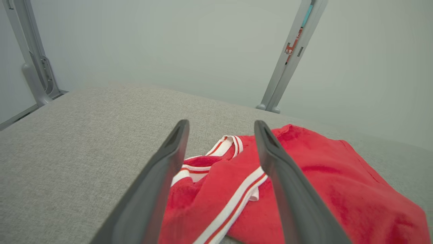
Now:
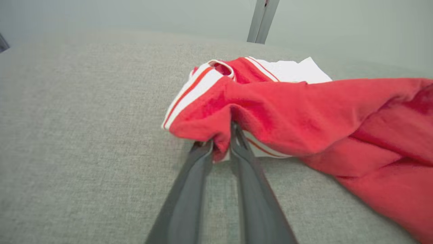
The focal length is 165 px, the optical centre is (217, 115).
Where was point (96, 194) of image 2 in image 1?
out of view
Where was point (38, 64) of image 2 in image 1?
[91, 120]
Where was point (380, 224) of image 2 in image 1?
out of view
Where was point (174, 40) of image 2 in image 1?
[203, 108]
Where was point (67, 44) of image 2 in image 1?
[116, 102]
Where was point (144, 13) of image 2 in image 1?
[176, 68]
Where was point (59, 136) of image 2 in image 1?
[107, 199]
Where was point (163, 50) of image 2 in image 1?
[194, 118]
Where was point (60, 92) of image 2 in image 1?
[109, 153]
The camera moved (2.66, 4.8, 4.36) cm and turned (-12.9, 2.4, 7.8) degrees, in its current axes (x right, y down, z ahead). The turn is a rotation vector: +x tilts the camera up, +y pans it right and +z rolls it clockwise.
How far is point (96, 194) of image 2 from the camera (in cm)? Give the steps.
Same point in image 1: out of view, so can't triangulate
Depth ≈ 11.6 cm
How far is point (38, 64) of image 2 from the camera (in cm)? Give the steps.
Same point in image 1: (91, 120)
Lens distortion: too large to triangulate
Depth ≈ 21.0 cm
